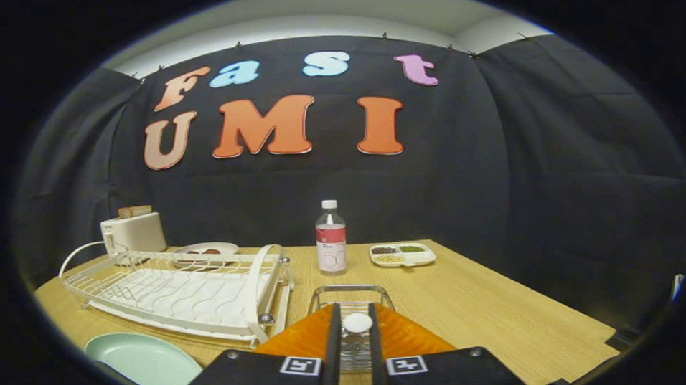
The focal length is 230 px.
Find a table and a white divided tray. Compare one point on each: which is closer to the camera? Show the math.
Table: at (499, 316), depth ≈ 25.6 cm
White divided tray: at (402, 254), depth ≈ 56.7 cm
Comparison: 25.6 < 56.7
Closer to the camera: table
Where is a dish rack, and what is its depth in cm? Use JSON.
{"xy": [184, 294], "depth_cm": 33.2}
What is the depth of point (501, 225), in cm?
73.3
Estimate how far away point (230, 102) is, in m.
0.649
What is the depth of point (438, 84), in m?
0.696
